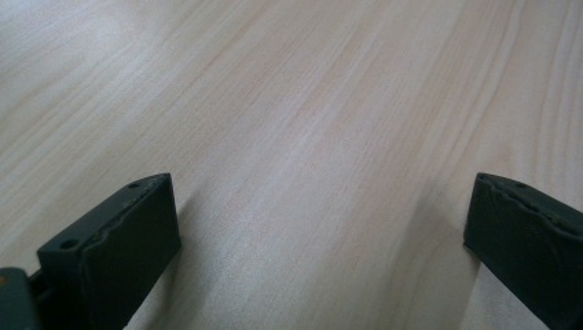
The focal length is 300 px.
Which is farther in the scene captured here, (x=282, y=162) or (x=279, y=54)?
(x=279, y=54)

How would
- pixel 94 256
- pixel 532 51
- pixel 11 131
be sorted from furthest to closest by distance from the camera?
1. pixel 532 51
2. pixel 11 131
3. pixel 94 256

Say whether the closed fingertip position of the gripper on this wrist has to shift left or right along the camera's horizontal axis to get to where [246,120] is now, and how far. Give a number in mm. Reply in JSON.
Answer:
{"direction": "left", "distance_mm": 27}

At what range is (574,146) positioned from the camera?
0.374 feet

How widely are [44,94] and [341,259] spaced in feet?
0.446

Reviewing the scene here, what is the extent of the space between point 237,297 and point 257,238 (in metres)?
0.019

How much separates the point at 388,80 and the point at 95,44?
134 millimetres

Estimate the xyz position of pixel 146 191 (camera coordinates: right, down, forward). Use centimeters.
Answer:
(-3.6, 0.7, 7.4)

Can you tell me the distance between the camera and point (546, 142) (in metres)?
0.115

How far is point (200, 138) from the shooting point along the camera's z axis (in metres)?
0.114

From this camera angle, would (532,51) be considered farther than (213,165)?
Yes

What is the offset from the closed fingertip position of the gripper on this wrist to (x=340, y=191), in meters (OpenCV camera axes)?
(0.007, 0.002, -0.009)

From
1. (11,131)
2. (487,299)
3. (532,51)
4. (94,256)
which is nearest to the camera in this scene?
(94,256)

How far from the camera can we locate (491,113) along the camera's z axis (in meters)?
0.121

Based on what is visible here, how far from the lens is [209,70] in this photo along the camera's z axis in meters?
0.131

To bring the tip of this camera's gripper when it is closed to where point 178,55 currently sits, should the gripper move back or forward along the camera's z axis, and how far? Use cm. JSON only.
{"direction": "forward", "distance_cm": 2.1}

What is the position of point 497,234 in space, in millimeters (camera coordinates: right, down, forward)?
(52, 17, 74)

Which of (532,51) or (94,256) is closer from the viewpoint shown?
(94,256)

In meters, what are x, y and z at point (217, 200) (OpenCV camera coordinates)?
(-0.025, 0.012, 0.103)

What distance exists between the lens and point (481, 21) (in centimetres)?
14.8

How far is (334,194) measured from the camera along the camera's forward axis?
10.5cm

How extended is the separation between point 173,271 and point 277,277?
0.105ft

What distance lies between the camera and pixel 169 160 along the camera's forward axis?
11.0 centimetres

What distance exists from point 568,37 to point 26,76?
24.8 centimetres

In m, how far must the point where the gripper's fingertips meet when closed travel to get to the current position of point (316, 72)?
0.051

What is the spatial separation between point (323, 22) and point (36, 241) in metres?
0.145

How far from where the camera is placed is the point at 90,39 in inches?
5.46
